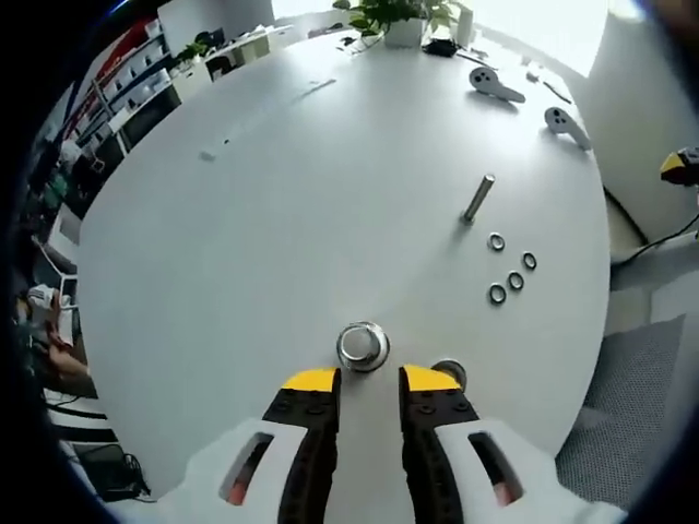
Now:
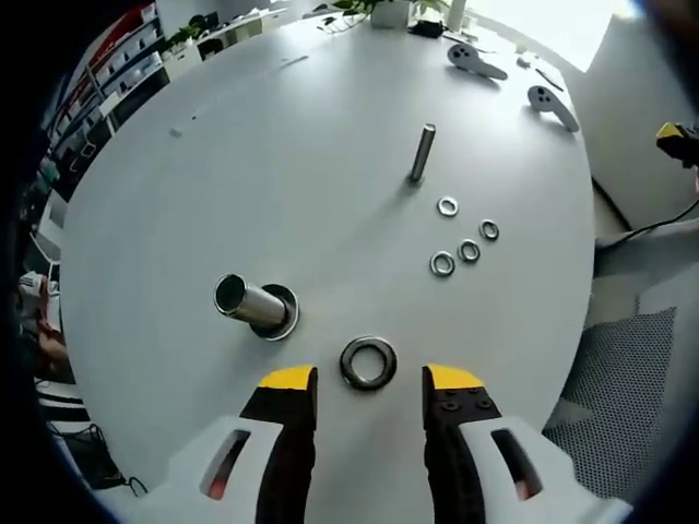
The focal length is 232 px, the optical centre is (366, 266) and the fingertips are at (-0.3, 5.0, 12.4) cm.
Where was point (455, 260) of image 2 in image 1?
[506, 289]
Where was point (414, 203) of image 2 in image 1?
[468, 240]
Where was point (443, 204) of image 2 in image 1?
[492, 239]
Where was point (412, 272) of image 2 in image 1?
[473, 302]
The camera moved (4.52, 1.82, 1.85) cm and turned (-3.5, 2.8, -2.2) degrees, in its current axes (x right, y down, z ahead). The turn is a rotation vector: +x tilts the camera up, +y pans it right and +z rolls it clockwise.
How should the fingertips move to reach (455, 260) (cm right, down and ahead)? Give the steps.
In image 1: (506, 289)
Lens distortion: too large to triangulate
Depth by eye ~ 16.4 cm
Right of the camera ~ 6.6 cm
Down from the camera ~ -0.4 cm
Offset = (right, down, depth) - fingertips = (6.6, -0.4, 16.4) - (-0.3, 5.0, 12.4) = (6.9, -5.4, 4.0) cm
Between the fingers? no
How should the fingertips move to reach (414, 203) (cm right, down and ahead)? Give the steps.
In image 1: (468, 240)
Lens distortion: too large to triangulate
Depth by eye ~ 17.9 cm
Right of the camera ~ 3.8 cm
Down from the camera ~ -5.0 cm
Offset = (right, down, depth) - fingertips = (3.8, -5.0, 17.9) - (-0.3, 5.0, 12.4) = (4.1, -10.0, 5.5) cm
Between the fingers? no
